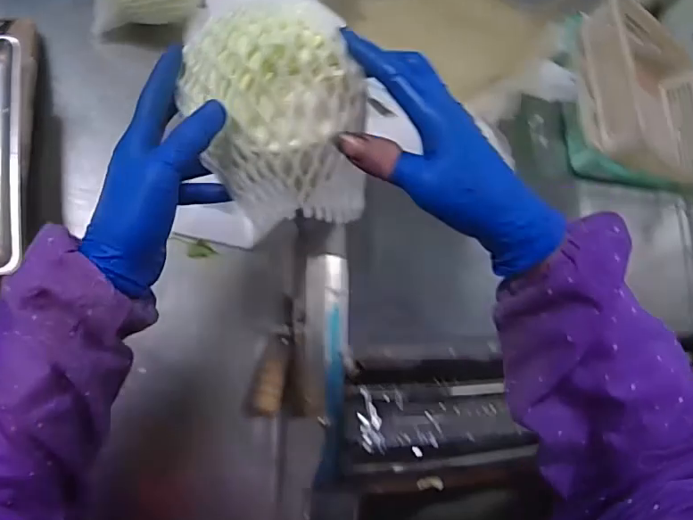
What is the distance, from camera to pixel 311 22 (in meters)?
0.310

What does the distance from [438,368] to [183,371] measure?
258mm

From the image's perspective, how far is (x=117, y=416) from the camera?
20.32 inches

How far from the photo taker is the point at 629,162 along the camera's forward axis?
0.673m

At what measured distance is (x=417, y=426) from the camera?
43.5cm

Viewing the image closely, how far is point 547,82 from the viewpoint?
677mm

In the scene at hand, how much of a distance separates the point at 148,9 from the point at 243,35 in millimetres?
305

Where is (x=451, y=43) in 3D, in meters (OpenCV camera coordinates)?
(0.146, -0.273, 0.671)

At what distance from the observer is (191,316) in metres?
0.558

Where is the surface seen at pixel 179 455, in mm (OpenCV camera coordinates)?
(-161, 208, 527)

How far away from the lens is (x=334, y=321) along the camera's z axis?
1.455 feet

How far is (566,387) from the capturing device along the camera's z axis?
1.058ft

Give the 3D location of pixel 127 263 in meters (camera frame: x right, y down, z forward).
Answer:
(-0.119, 0.004, 0.286)

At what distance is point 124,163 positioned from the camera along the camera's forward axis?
296 millimetres
